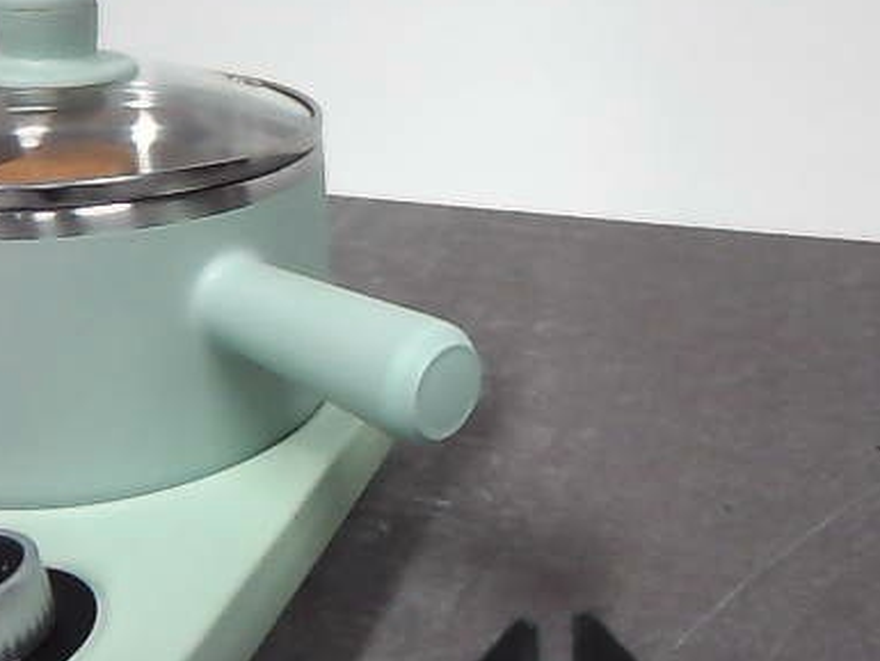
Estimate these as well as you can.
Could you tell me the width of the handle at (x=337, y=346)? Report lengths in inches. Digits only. 1.1
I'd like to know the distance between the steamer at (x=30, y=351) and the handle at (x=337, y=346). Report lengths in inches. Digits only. 3.4
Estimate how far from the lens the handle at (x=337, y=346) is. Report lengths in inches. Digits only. 10.0
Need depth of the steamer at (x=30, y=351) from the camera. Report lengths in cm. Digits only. 27.1
